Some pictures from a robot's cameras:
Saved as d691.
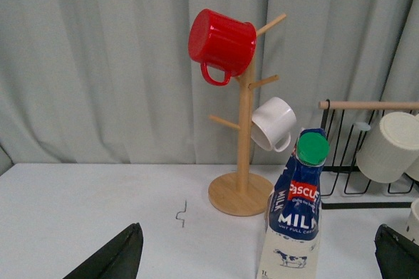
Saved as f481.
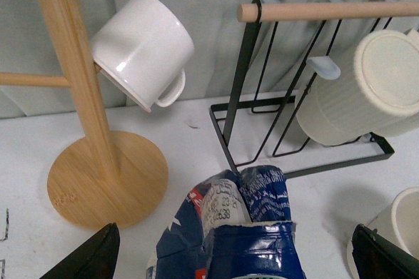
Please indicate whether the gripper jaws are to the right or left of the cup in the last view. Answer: right
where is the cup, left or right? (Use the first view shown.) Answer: right
